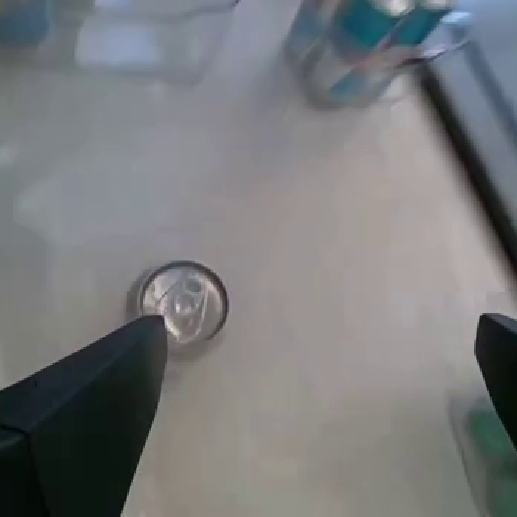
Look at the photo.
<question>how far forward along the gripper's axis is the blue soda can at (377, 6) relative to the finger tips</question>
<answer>The approach-axis offset between the TCP and the blue soda can at (377, 6) is 37.1 centimeters.</answer>
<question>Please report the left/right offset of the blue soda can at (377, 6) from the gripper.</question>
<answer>The lateral move that lines the hand up with the blue soda can at (377, 6) is 7.2 centimeters right.</answer>
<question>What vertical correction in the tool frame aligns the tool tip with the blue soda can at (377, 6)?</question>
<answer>Viewed through the wrist-mounted camera, the blue soda can at (377, 6) is displaced vertically from the gripper's boresight by 11.0 centimeters up.</answer>
